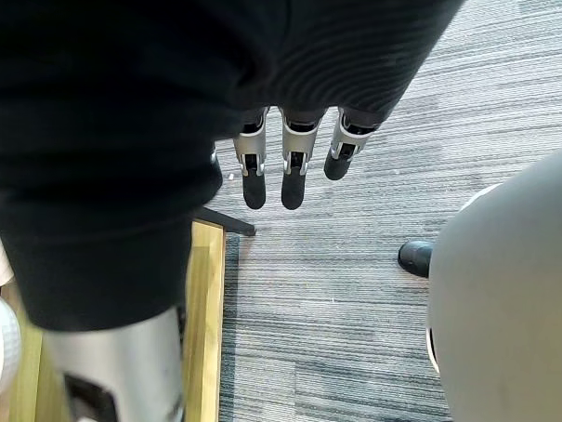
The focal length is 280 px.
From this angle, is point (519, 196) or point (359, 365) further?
point (359, 365)

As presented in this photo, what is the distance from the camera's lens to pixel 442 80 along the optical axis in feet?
1.80

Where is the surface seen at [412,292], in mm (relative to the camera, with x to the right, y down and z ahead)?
(238, 148, 508)

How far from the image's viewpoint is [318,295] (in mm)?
563

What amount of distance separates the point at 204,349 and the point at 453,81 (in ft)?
2.27

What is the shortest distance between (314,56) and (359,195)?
0.53m

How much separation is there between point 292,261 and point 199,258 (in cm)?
19.0

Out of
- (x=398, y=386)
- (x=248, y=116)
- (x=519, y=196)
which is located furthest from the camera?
(x=398, y=386)

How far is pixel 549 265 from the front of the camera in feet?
0.32

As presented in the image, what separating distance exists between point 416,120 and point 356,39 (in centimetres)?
56.9

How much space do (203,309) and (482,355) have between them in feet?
1.61

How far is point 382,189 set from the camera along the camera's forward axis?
55.3 cm

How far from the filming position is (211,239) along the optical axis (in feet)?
1.80

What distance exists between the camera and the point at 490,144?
505 mm

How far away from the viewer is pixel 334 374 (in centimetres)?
52.8

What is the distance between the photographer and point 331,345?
1.768 ft

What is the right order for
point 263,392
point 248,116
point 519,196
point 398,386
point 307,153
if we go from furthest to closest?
point 263,392
point 398,386
point 307,153
point 519,196
point 248,116

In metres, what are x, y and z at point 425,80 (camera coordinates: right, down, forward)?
(0.283, -0.255, 0.559)

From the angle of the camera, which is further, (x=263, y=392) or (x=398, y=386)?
(x=263, y=392)

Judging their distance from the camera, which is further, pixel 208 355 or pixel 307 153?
pixel 208 355

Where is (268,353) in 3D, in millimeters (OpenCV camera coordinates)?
(-25, 297, 576)

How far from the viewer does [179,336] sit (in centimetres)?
6.7
